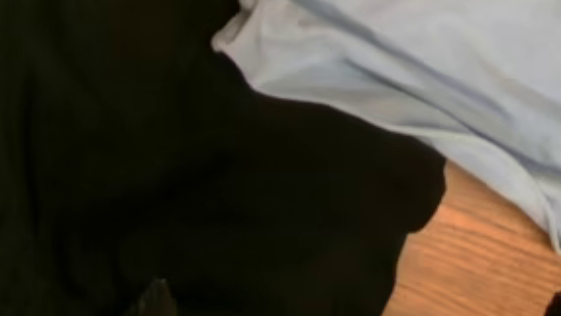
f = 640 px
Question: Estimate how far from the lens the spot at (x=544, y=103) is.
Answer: ~38.3 cm

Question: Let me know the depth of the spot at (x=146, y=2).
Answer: ~37.2 cm

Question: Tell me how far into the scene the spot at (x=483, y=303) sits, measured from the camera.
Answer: ~39.6 cm

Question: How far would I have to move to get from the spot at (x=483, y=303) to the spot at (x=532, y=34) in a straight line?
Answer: ~17.1 cm

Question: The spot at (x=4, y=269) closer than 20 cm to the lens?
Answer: no

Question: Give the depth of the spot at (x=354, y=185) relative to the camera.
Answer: ~35.8 cm

